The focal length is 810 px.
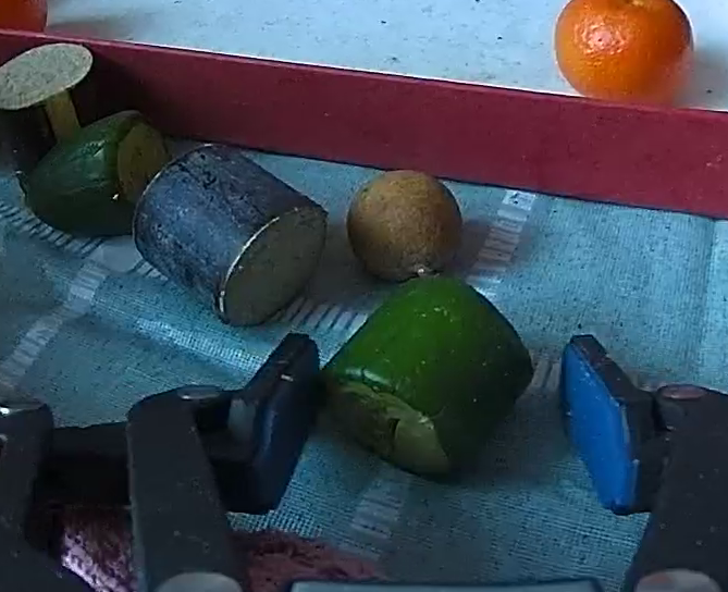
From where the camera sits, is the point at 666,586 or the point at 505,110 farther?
the point at 505,110

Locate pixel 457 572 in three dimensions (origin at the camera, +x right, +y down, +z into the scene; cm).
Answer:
(1.6, 5.1, 14.3)

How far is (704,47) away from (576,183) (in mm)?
110

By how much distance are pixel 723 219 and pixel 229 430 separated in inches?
6.35

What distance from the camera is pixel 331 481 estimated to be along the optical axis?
6.22 inches

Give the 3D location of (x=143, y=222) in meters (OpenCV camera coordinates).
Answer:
(-0.051, -0.016, 0.182)

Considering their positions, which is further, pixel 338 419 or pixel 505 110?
pixel 505 110

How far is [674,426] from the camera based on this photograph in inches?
3.40

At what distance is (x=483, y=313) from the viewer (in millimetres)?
152

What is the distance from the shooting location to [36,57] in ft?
0.725

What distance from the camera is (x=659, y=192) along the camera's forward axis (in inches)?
8.13

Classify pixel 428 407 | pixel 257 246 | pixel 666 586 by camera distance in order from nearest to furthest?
pixel 666 586 < pixel 428 407 < pixel 257 246

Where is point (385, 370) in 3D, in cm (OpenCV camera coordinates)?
(0.4, 1.3, 14.5)

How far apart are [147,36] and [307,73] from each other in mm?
113

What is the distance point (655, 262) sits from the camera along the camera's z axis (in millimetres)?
199

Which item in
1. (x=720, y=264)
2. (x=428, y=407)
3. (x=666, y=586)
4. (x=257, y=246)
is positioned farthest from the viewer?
(x=720, y=264)

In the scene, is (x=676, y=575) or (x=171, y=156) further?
(x=171, y=156)

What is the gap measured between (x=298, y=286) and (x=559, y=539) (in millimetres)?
82

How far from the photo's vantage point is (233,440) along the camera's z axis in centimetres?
10.0

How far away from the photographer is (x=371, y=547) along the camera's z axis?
0.483ft

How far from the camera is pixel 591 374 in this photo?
114mm

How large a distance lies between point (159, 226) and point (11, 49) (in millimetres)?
106

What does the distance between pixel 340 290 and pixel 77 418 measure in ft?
0.226
